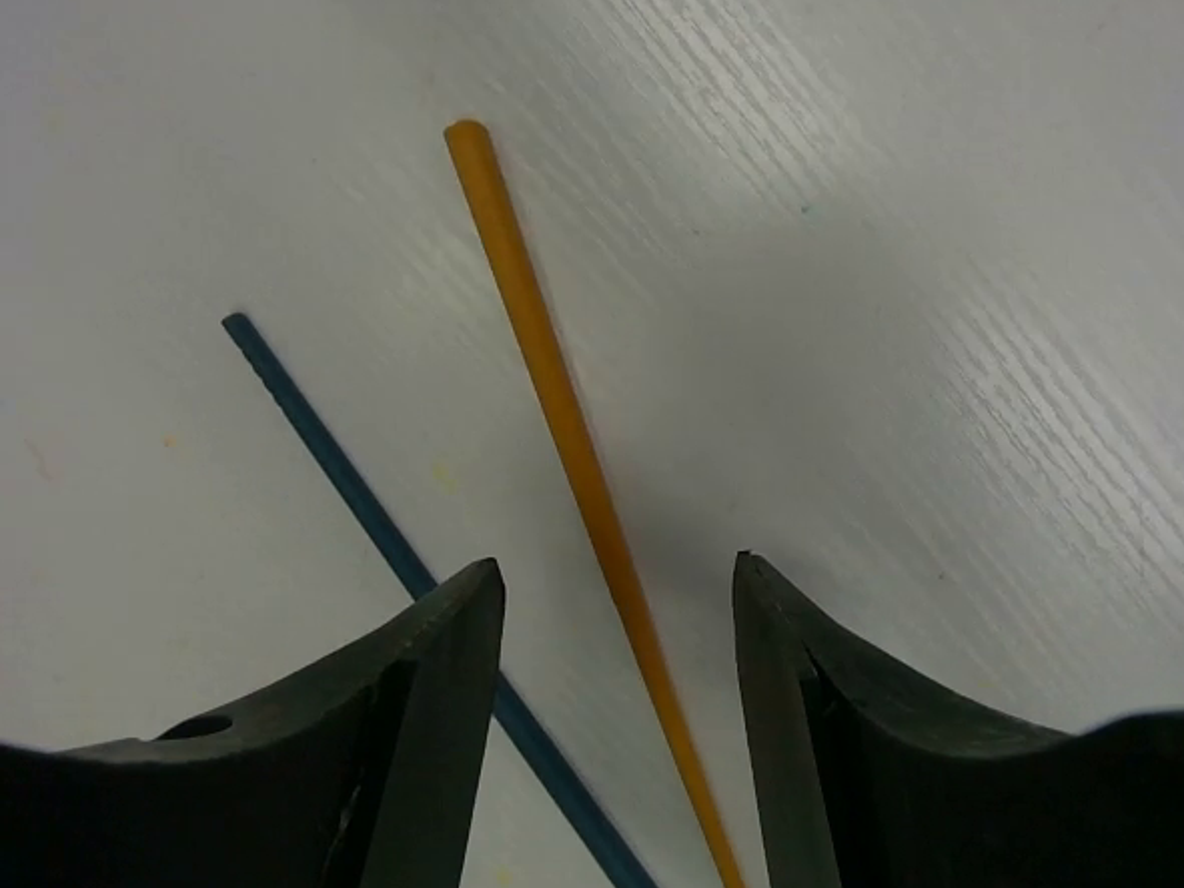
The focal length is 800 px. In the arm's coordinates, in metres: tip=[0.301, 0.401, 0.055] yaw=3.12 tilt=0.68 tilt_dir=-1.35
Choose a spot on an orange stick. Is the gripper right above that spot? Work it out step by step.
Orange stick: pixel (583, 474)
Going straight down, the gripper lands at: (640, 537)
Error right in the image ≈ -0.011 m
Error up in the image ≈ 0.015 m
Image right, in the arm's axes = (cos(yaw), sin(yaw)) = (cos(3.12), sin(3.12)) = (-1.000, 0.022)
Image up, in the arm's axes = (-sin(yaw), cos(yaw)) = (-0.022, -1.000)
Move = error right × image right + error up × image up = -0.011 × (-1.000, 0.022) + 0.015 × (-0.022, -1.000) = (0.011, -0.015) m
Goal = tip + move = (0.301, 0.401) + (0.011, -0.015) = (0.312, 0.386) m
Distance to move = √(0.011² + (-0.015)²) = 0.019 m
Lined up (within 0.02 m)? 0.019 < 0.02, so yes
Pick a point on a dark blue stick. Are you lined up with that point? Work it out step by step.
Dark blue stick: pixel (303, 411)
Going straight down, the gripper lands at: (640, 537)
Error right in the image ≈ -0.076 m
Error up in the image ≈ 0.026 m
Image right, in the arm's axes = (cos(yaw), sin(yaw)) = (cos(3.12), sin(3.12)) = (-1.000, 0.022)
Image up, in the arm's axes = (-sin(yaw), cos(yaw)) = (-0.022, -1.000)
Move = error right × image right + error up × image up = -0.076 × (-1.000, 0.022) + 0.026 × (-0.022, -1.000) = (0.075, -0.028) m
Goal = tip + move = (0.301, 0.401) + (0.075, -0.028) = (0.376, 0.373) m
Distance to move = √(0.075² + (-0.028)²) = 0.080 m
Lined up (within 0.02 m)? 0.080 ≥ 0.02, so no
